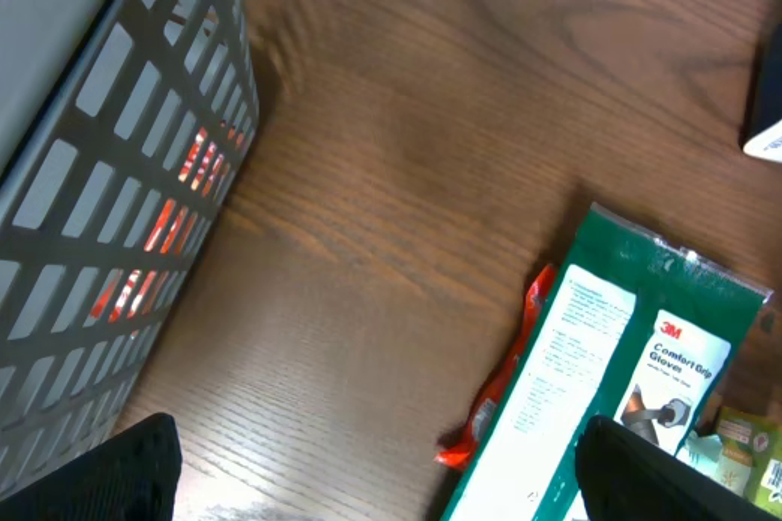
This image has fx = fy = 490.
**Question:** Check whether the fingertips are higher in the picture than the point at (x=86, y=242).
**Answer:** No.

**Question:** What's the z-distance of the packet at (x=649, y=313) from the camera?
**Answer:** 33.0cm, roughly.

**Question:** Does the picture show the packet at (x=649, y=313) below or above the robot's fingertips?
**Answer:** The packet at (x=649, y=313) appears above the robot's fingertips in the picture.

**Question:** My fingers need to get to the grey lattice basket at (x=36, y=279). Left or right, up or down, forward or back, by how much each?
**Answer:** Move the gripper 10.5cm to the left, 0.3cm up and 6.3cm forward.

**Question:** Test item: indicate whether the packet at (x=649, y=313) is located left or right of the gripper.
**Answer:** Looks like right.

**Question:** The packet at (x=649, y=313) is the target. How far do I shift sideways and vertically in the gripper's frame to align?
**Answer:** The sideways and vertical offset from the gripper's axis to the packet at (x=649, y=313) is 18.7cm to the right and 10.0cm down.

